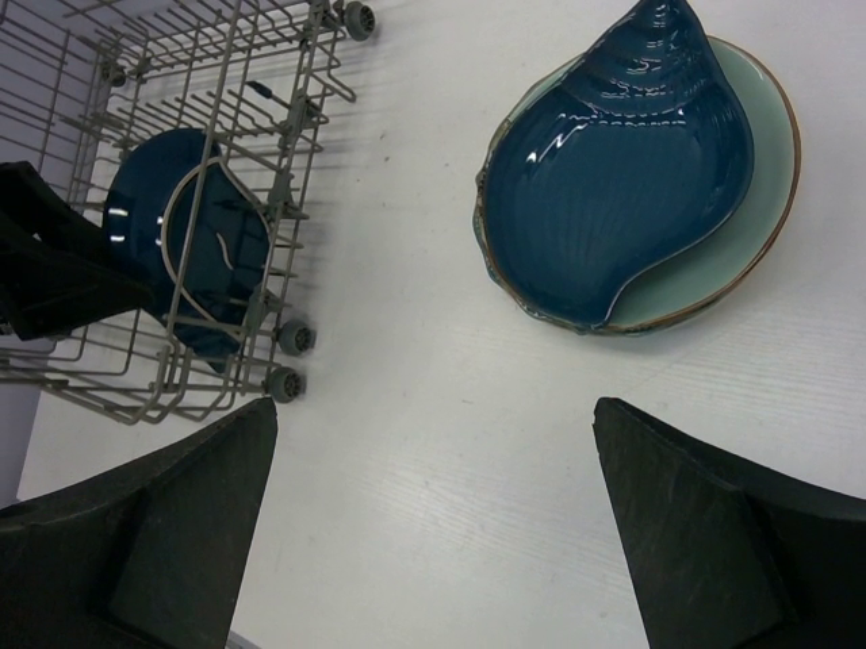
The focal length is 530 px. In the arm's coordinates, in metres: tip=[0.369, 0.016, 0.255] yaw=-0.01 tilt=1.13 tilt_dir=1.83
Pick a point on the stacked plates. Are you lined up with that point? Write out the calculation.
Stacked plates: pixel (763, 176)
Spot straight below the gripper: (620, 430)
Offset right in the picture ≈ 0.104 m
Offset up in the picture ≈ 0.136 m
Picture right, in the arm's axes = (cos(yaw), sin(yaw)) = (cos(-0.01), sin(-0.01)) = (1.000, -0.010)
Picture up, in the arm's axes = (-sin(yaw), cos(yaw)) = (0.010, 1.000)
Move = offset right × picture right + offset up × picture up = 0.104 × (1.000, -0.010) + 0.136 × (0.010, 1.000) = (0.105, 0.135) m
New position = tip + move = (0.369, 0.016) + (0.105, 0.135) = (0.474, 0.151) m
Distance to move = √(0.105² + 0.135²) = 0.171 m
Lined up (within 0.02 m)? 0.171 ≥ 0.02, so no
